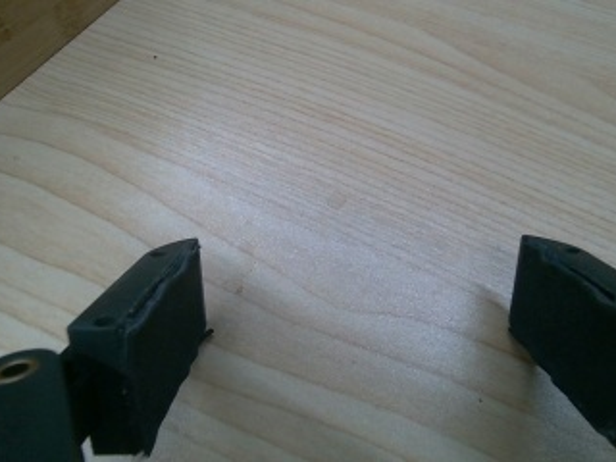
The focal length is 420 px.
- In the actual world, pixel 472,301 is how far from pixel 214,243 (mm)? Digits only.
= 69
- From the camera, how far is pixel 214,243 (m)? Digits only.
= 0.115
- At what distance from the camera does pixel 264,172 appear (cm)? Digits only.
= 12.6
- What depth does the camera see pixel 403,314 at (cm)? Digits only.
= 10.3
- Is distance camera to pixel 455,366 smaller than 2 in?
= no
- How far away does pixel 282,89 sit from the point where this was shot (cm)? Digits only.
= 14.3
